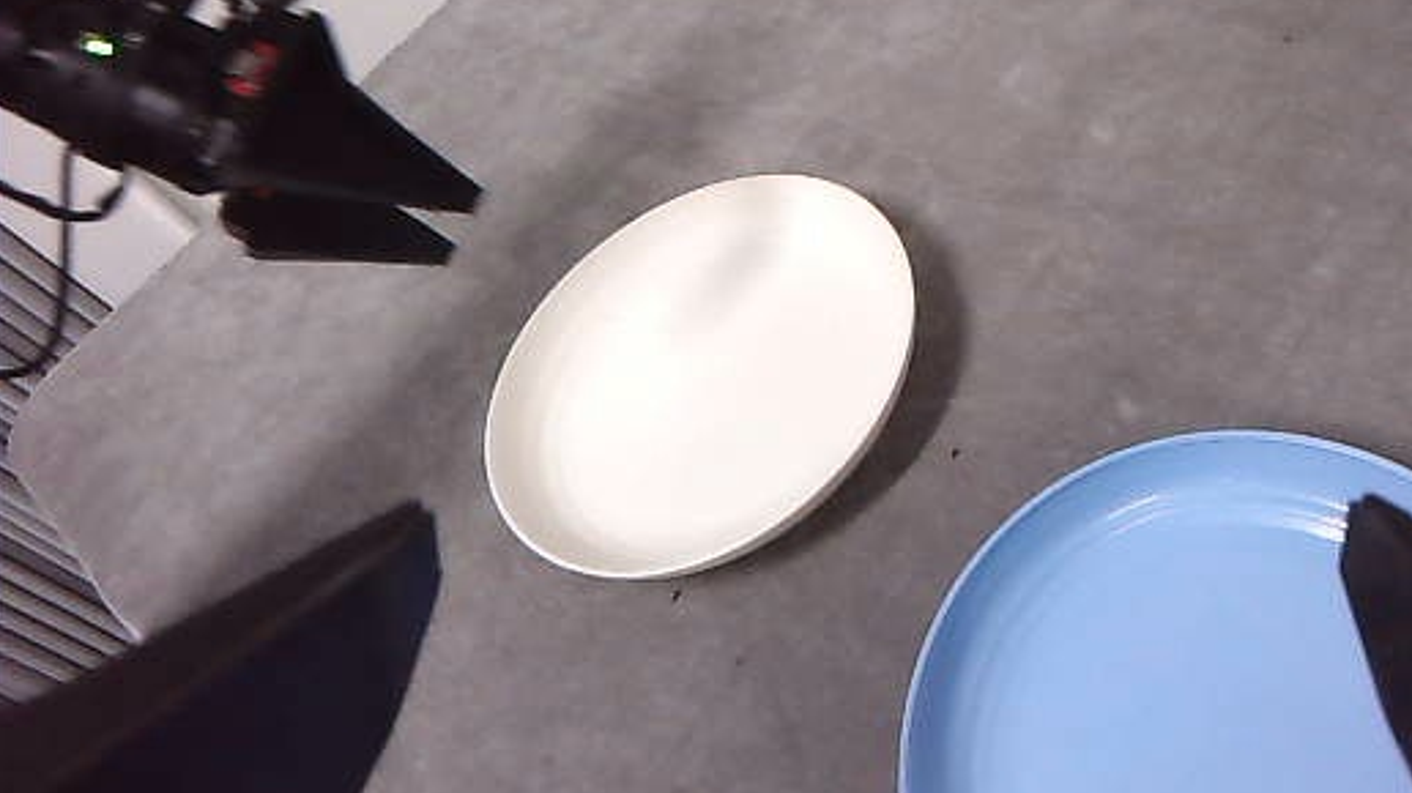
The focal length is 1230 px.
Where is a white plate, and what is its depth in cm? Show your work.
Pixel: (707, 370)
Edge pixels: (532, 548), (873, 208)
Size in the image = sqrt((873 - 532)^2 + (548 - 208)^2) = 482 px
True size ≈ 19.9 cm
Depth = focal length * true size / size in the image = 1230 * 19.9 / 482 = 50.8 cm
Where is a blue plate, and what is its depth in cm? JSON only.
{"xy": [1145, 717], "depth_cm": 38.1}
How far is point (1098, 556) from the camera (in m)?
0.412
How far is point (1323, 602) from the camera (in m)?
0.384
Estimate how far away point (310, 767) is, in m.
0.101
